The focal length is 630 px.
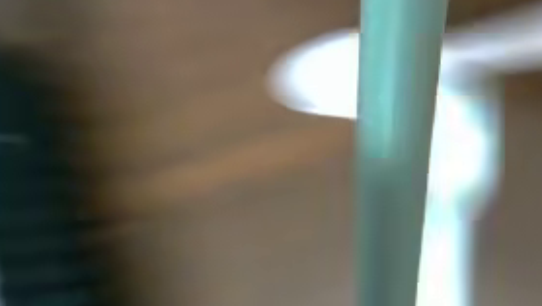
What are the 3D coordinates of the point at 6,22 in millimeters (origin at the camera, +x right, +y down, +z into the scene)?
(-130, -65, 349)

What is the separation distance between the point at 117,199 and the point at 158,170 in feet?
0.082

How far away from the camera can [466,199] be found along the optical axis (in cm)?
24.7

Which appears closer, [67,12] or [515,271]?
[515,271]

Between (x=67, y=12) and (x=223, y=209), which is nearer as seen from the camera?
(x=223, y=209)

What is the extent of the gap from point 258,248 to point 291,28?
0.099 metres

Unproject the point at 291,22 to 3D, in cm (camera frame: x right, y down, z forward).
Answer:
(1.0, -5.8, 28.8)

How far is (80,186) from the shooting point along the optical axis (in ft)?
1.037

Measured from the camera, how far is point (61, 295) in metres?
0.299

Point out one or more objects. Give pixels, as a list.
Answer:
- pale green fork (394, 139)

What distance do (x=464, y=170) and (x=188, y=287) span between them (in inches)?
5.26

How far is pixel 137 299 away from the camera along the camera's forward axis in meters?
0.300

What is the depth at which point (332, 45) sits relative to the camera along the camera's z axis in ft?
0.913

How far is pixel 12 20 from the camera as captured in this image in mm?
348

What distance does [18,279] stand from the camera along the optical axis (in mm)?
303

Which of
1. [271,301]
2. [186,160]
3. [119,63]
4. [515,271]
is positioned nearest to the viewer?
[515,271]

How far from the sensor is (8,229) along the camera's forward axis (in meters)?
0.308

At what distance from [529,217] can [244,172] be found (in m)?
0.124
